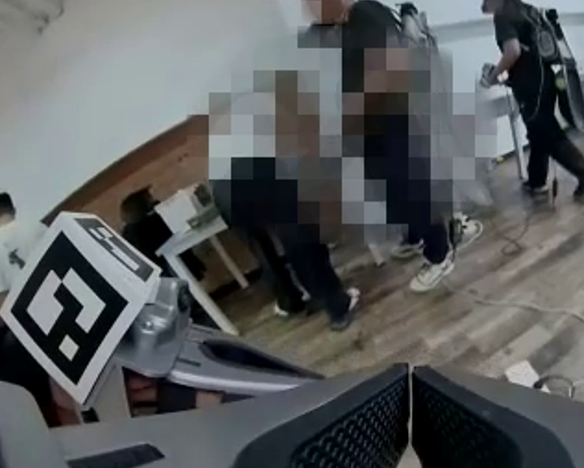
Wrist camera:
(1) depth of the spot at pixel <553, 39>
In m, please.
Solution: roughly 0.915 m
(2) distance from camera to the spot at pixel <207, 343> (m)?
Solution: roughly 0.198 m
(3) Tell me the distance from the camera to the spot at pixel <355, 287>. In m, please.
Solution: roughly 1.707 m
